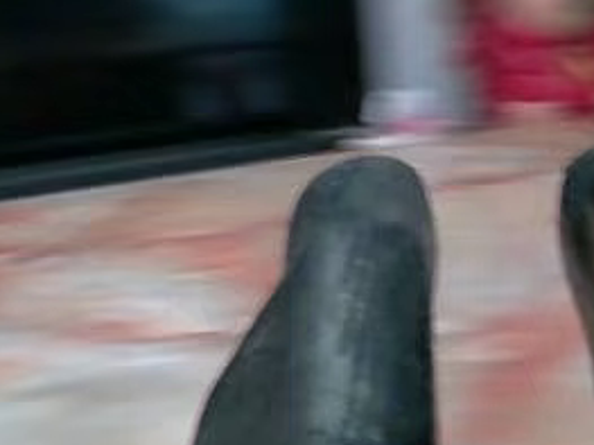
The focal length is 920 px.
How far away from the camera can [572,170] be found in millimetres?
95

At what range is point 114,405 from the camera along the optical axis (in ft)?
1.465

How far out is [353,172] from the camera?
0.311 feet

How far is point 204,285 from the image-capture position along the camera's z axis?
581 mm

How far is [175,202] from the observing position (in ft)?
2.685
